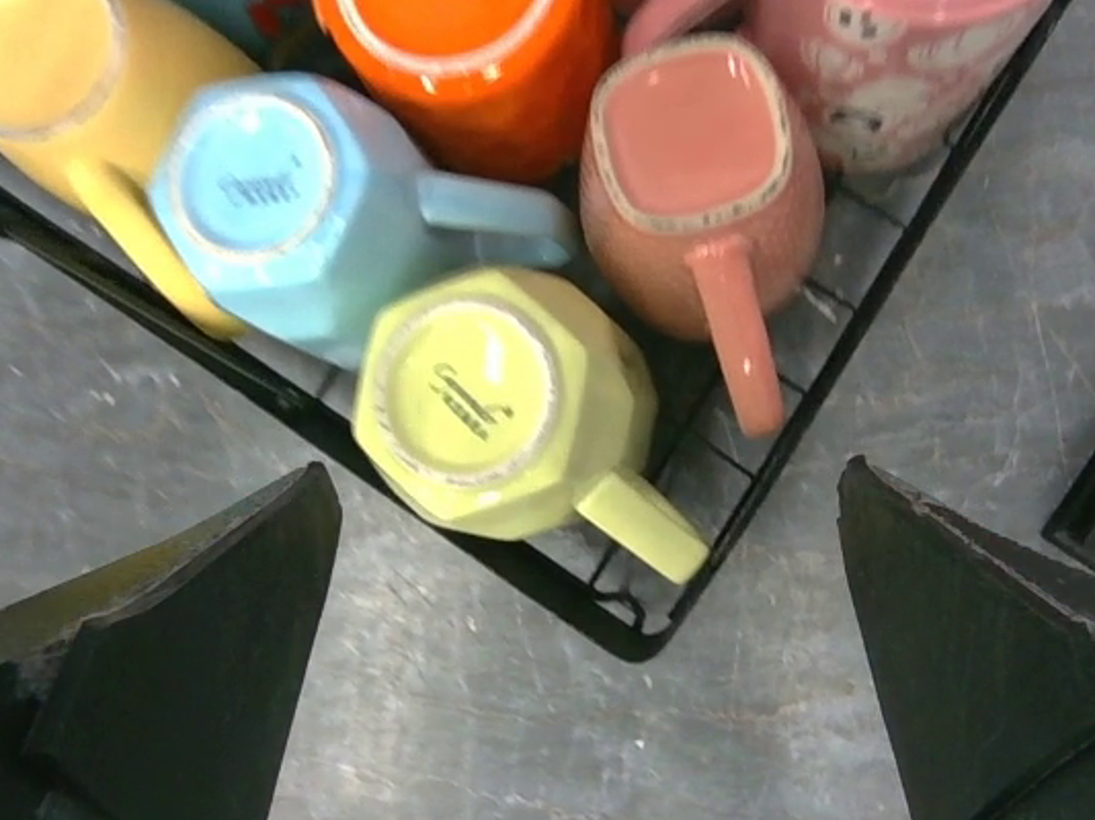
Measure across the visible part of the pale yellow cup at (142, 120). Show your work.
Actual span ≈ 7.2 cm
Endpoints: (70, 203), (218, 33)
Apparent span = √((218 - 70)² + (203 - 33)²) = 225 px
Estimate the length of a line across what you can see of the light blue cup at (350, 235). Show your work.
Actual span ≈ 7.0 cm
Endpoints: (293, 345), (405, 133)
Apparent span = √((405 - 293)² + (345 - 133)²) = 240 px
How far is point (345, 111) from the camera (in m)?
0.238
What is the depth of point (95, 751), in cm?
7.8
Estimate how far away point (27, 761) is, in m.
0.068
